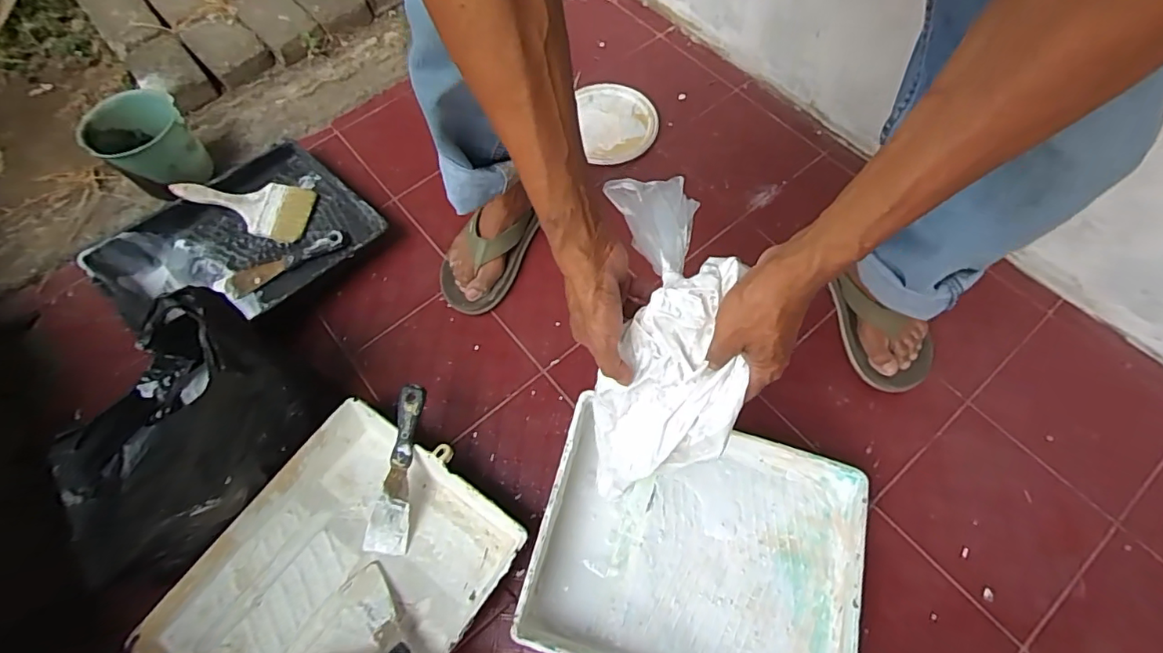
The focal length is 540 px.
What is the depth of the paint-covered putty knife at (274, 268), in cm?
82.3
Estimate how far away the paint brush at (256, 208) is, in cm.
85.3
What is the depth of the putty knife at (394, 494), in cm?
64.7
